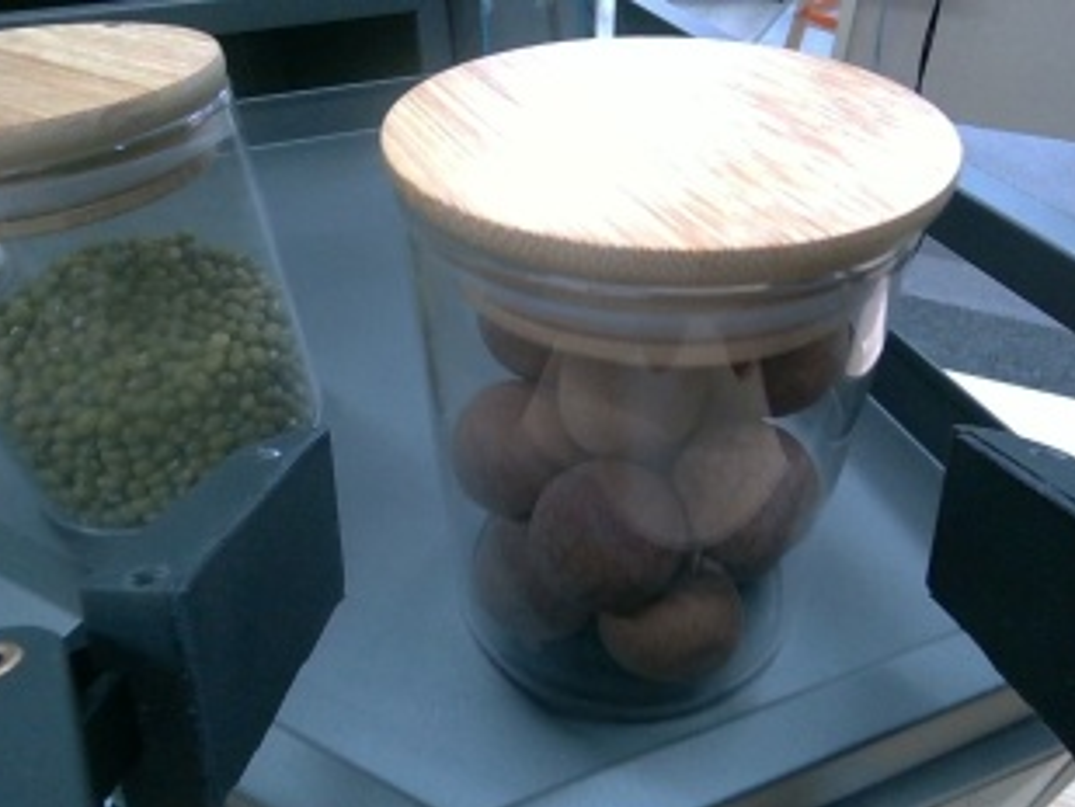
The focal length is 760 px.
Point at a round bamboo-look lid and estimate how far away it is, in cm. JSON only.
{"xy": [620, 161], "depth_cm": 7.9}
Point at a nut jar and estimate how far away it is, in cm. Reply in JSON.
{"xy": [673, 196], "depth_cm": 7.3}
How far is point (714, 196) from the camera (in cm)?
7.3
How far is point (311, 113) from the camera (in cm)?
29.7
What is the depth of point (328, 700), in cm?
12.7
